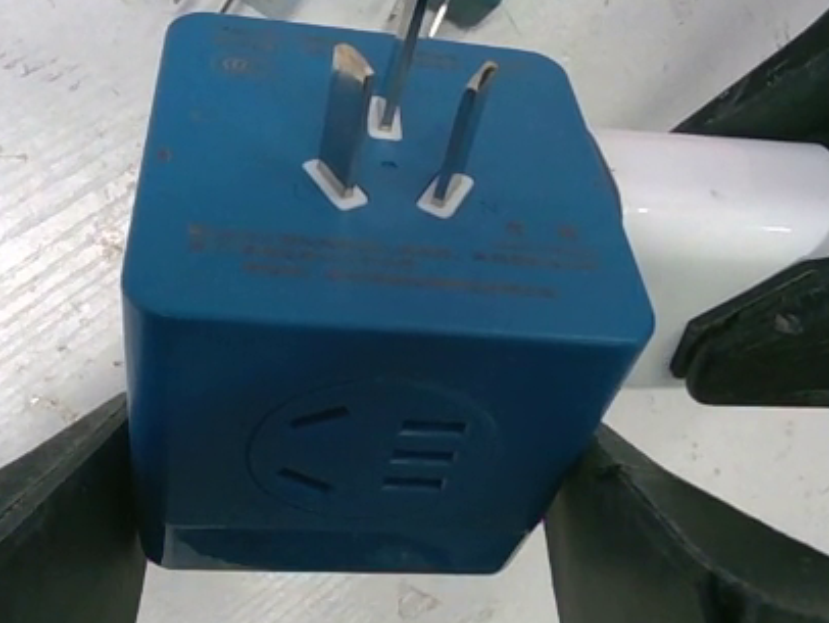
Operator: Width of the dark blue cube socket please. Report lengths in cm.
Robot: ~5.8 cm
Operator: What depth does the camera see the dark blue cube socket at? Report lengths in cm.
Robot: ~9.2 cm
